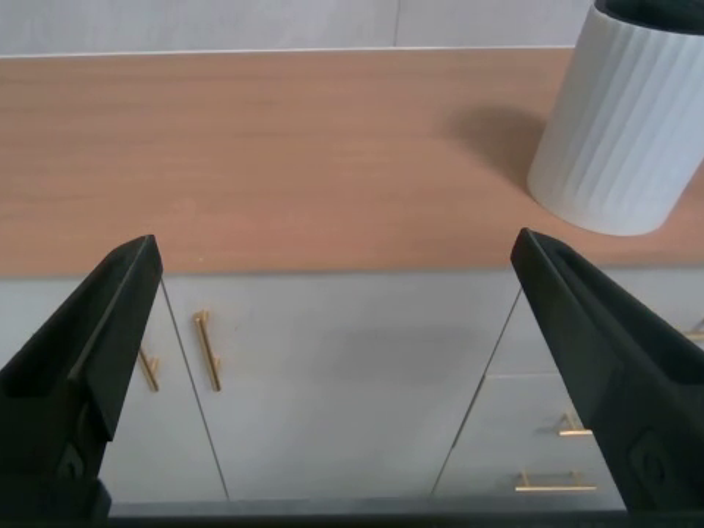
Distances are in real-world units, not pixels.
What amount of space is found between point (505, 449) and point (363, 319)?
1.569 feet

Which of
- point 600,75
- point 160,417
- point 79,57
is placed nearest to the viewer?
point 600,75

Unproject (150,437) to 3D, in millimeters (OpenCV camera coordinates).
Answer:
(-339, 291, 767)

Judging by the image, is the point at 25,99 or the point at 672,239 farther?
the point at 25,99

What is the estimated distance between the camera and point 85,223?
500 millimetres

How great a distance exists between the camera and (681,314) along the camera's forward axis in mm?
624

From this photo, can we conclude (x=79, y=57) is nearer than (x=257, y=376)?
No

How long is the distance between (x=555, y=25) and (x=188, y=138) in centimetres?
72.6

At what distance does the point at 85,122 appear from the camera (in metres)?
0.675

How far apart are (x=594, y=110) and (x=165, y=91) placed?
2.067 ft

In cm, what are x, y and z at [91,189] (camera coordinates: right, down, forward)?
(-31.4, -9.0, 54.7)

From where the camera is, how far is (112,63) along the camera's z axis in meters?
0.854

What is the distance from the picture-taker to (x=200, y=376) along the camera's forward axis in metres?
0.635

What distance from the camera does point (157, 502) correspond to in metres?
1.015

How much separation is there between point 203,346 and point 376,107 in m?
0.444

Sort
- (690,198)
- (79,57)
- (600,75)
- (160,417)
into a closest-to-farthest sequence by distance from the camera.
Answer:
(600,75) < (690,198) < (160,417) < (79,57)

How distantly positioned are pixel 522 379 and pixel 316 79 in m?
0.578

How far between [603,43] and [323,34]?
58.9cm

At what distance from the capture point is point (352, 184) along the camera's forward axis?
58.1 centimetres

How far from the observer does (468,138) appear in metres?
0.681

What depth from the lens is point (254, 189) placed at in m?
0.561

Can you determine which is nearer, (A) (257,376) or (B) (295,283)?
(B) (295,283)

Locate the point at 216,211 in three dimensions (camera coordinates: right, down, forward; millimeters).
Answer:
(-153, -59, 525)
